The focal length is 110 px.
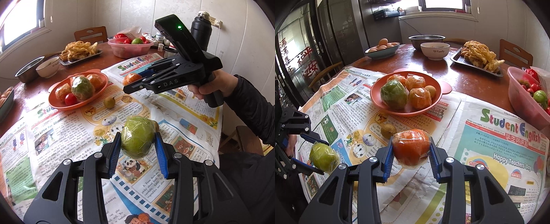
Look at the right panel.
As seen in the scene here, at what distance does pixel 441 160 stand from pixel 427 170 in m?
0.06

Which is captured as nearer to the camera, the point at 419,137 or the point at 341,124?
the point at 419,137

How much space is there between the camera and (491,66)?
251 millimetres

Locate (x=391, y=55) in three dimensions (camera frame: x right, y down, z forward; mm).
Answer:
(-99, -287, 460)

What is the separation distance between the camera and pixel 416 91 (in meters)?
0.17

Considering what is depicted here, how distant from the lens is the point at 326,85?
0.36m

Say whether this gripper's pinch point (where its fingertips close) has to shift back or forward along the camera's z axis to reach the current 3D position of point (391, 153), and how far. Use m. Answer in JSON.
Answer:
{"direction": "back", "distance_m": 0.034}

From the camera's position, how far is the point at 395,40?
1024mm

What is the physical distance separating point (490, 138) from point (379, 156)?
0.549ft

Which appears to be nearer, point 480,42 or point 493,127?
point 493,127

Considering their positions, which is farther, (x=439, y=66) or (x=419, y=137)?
(x=439, y=66)

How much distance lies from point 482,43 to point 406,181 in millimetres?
1292

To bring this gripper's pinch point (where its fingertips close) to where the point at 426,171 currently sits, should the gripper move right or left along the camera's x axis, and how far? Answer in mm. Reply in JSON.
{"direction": "right", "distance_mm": 19}

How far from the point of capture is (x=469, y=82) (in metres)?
0.25

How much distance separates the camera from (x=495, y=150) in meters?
0.12

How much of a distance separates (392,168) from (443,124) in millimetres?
105

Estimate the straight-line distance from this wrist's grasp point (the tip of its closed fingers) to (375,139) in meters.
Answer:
0.07

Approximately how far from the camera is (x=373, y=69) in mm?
363

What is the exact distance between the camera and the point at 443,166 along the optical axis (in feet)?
0.24

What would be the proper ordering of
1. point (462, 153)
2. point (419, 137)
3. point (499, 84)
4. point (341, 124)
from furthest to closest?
point (499, 84), point (341, 124), point (462, 153), point (419, 137)

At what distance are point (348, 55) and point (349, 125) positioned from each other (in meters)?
1.08

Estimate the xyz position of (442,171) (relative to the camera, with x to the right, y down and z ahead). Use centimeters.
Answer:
(2.4, 4.4, 6.9)

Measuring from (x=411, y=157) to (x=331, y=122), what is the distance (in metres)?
0.23

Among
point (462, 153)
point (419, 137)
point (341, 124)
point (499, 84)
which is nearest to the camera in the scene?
point (419, 137)

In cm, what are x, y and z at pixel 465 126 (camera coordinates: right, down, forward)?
(9.1, 2.2, 15.9)

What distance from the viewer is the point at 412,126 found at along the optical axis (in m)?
0.17

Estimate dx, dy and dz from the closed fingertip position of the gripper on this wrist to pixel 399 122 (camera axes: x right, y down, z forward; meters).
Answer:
(-0.022, -0.021, 0.052)
